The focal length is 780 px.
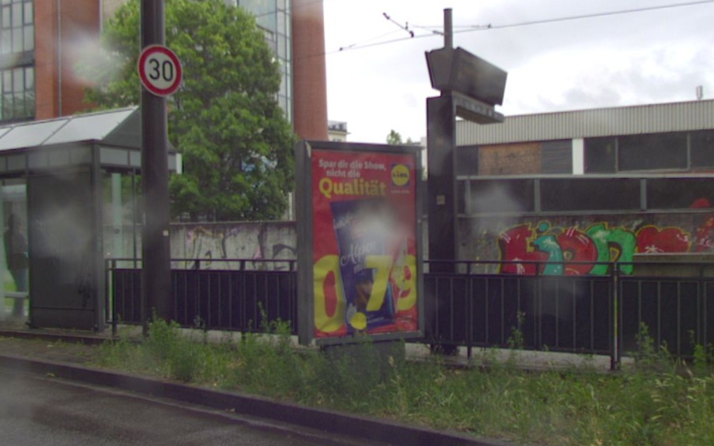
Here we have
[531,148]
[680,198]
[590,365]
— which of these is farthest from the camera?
[531,148]

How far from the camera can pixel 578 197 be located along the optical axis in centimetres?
1711

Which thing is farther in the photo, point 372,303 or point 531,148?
point 531,148

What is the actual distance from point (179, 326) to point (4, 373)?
9.36 feet

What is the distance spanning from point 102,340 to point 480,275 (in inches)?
202

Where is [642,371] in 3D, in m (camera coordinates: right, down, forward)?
(2.56, 1.30, 7.04)

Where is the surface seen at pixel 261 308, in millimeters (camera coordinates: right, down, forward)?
(-1134, 987, 9089)

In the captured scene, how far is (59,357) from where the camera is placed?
9265 millimetres

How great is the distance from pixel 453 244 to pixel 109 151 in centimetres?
524

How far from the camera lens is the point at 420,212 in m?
7.70

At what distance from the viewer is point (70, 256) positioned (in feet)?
34.8

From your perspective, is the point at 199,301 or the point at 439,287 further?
the point at 199,301

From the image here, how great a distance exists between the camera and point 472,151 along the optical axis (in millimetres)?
24633

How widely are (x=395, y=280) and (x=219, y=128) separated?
2504 cm

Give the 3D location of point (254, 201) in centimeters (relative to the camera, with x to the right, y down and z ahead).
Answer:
(-443, -90, 3318)

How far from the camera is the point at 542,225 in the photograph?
1714cm

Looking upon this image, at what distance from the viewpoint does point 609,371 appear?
7.08m

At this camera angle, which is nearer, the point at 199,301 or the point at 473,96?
the point at 473,96

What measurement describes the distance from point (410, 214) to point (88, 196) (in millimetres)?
4947

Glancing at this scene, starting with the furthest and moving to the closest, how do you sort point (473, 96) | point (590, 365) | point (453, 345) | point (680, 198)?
point (680, 198) → point (473, 96) → point (453, 345) → point (590, 365)

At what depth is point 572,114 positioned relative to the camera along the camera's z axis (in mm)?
23339

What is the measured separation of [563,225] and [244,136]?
57.5 ft

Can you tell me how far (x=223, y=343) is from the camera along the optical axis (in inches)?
351
